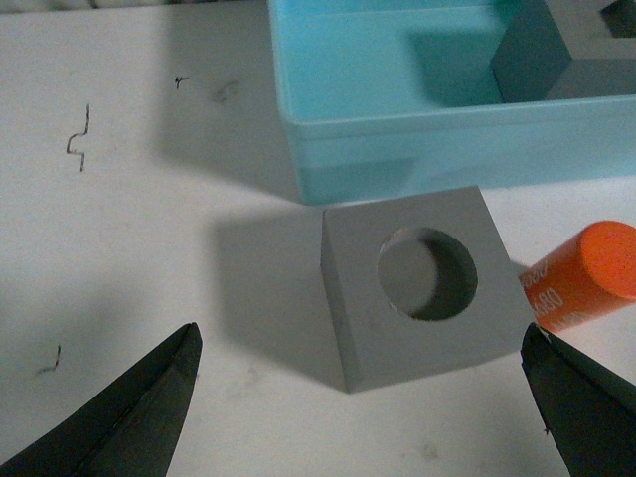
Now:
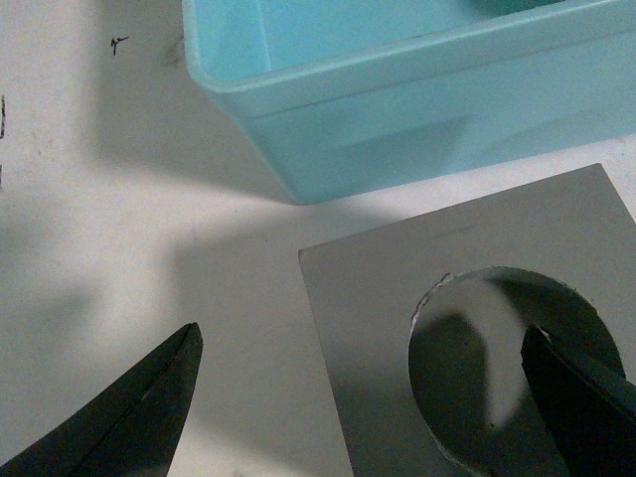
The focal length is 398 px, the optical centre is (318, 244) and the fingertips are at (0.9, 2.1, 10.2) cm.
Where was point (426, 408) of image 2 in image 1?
[385, 288]
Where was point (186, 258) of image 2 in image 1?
[224, 231]
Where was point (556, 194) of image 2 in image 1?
[455, 195]
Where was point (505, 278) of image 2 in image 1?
[428, 239]
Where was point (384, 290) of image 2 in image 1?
[367, 232]
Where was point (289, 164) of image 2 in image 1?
[312, 173]
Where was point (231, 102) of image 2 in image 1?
[299, 130]
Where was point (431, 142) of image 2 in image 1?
[396, 170]
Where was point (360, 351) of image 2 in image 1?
[354, 258]
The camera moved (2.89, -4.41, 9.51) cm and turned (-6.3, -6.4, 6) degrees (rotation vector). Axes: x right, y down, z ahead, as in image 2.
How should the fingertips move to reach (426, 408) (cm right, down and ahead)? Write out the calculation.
In image 1: (385, 288)
Lens distortion: small
With the camera's turn undone = (385, 288) rotated by (6.3, 6.4, -6) degrees = (433, 235)
Disparity in y = 235 - 408 = -173 px
Pixels from centre = 235 - 244 = -9 px
Depth = (focal length · move down - pixels from centre · move ahead) / disparity = (398 · (-4.41) - (-9) · 9.51) / (-173) = (-1755.18 - (-85.59)) / (-173) = -1669.59 / (-173) = 9.7 cm
Right of the camera = (x - centre x) · depth / focal length = (426 - 318) · 9.7 / 398 = 2.6 cm
Down from the camera = (y - centre y) · depth / focal length = (408 - 244) · 9.7 / 398 = 4.0 cm
Offset = (right, down, depth) - fingertips = (2.6, 4.0, 9.7) - (0.9, 2.1, 10.2) = (1.7, 1.9, -0.5) cm
Between the fingers? maybe
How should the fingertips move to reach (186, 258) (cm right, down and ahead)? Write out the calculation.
In image 1: (224, 231)
Lens distortion: small
With the camera's turn undone = (224, 231) rotated by (6.3, 6.4, -6) degrees = (266, 195)
Disparity in x = 266 - 186 = 80 px
Pixels from centre = 266 - 318 = -52 px
Depth = (focal length · move right - pixels from centre · move ahead) / disparity = (398 · 2.89 - (-52) · 9.51) / 80 = (1150.22 - (-494.52)) / 80 = 1644.74 / 80 = 20.6 cm
Right of the camera = (x - centre x) · depth / focal length = (186 - 318) · 20.6 / 398 = -6.8 cm
Down from the camera = (y - centre y) · depth / focal length = (258 - 244) · 20.6 / 398 = 0.7 cm
Offset = (right, down, depth) - fingertips = (-6.8, 0.7, 20.6) - (0.9, 2.1, 10.2) = (-7.7, -1.4, 10.4) cm
Between the fingers? no
